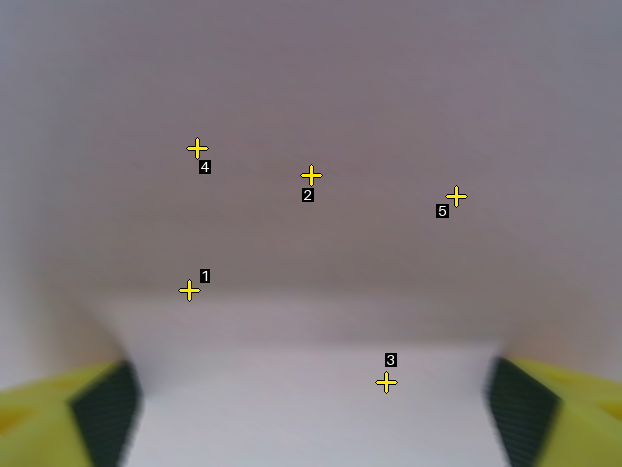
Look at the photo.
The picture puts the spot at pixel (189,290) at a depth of 3.2 inches.
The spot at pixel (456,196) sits 2.8 inches from the camera.
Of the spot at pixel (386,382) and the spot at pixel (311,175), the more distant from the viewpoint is the spot at pixel (386,382).
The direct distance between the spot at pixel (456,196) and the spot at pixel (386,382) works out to 1.9 inches.
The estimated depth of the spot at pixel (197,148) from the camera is 2.7 inches.
